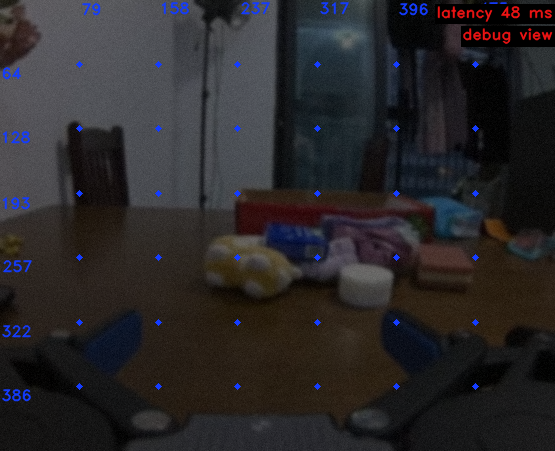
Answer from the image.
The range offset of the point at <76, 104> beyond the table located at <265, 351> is 71.3 centimetres.
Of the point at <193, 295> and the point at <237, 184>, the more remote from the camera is the point at <237, 184>.
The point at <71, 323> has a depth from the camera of 30.8 centimetres.
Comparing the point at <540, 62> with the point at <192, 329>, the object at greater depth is the point at <540, 62>.
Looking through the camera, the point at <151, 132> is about 174.3 centimetres away.
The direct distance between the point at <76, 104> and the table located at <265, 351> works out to 105.8 centimetres.
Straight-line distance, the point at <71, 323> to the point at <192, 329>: 11.9 centimetres.
